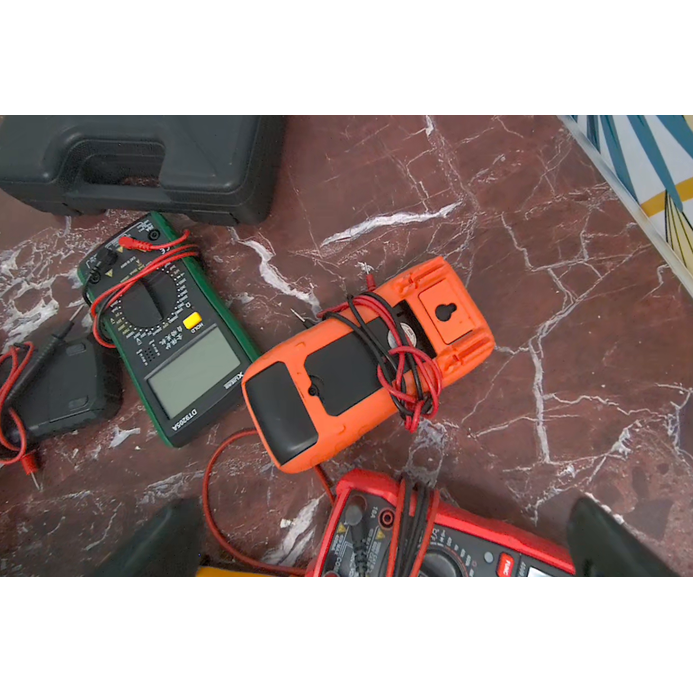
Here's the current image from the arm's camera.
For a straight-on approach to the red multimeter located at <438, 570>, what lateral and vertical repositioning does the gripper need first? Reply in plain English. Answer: It needs 0.034 m right and 0.140 m down.
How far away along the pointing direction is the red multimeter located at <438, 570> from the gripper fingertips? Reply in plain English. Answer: About 0.069 m, forward only.
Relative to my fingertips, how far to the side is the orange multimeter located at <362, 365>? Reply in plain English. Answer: Approximately 0.013 m left.
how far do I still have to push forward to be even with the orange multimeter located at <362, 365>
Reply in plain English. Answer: 0.148 m forward.
